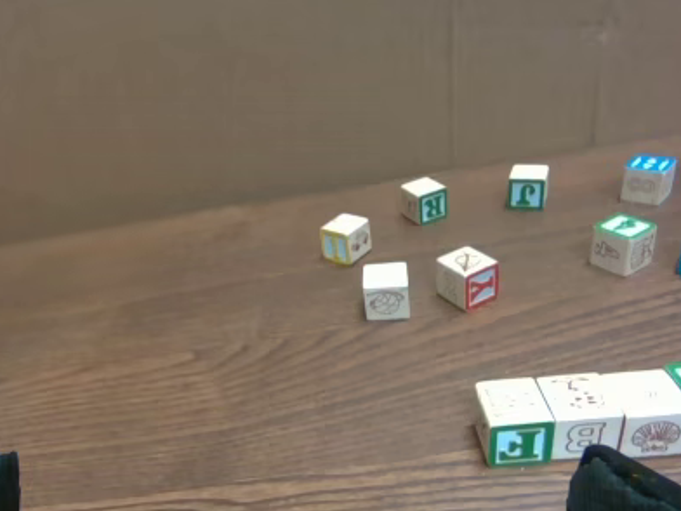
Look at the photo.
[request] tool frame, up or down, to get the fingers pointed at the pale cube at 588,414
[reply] down
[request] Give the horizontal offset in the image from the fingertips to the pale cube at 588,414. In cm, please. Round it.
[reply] 15 cm right
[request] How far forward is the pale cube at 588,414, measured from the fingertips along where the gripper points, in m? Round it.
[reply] 0.14 m
